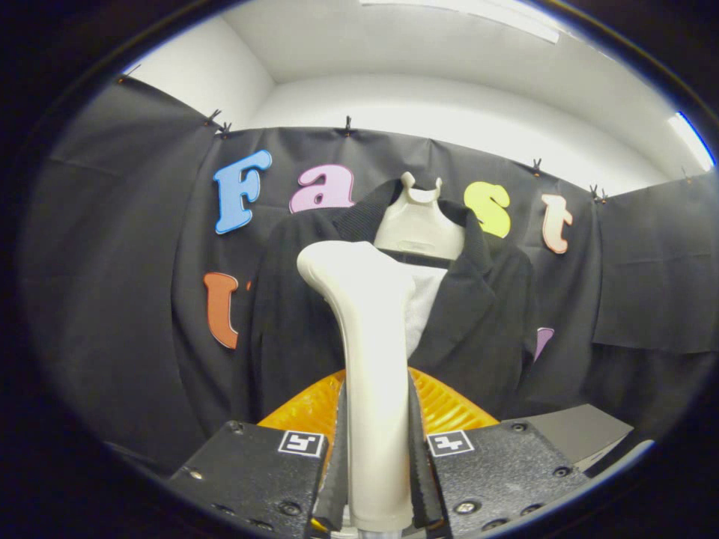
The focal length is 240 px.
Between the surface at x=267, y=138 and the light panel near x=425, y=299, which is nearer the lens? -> It looks like the light panel near x=425, y=299 is nearer.
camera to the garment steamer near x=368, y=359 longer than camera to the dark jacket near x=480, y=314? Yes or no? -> no
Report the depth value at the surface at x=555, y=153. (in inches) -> Approximately 30.1 inches.
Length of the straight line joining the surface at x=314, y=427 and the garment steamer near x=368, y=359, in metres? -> I'd say 0.050 metres.
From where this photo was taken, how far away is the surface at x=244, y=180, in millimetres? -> Its depth is about 740 millimetres.
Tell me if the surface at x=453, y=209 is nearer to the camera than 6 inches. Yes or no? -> no
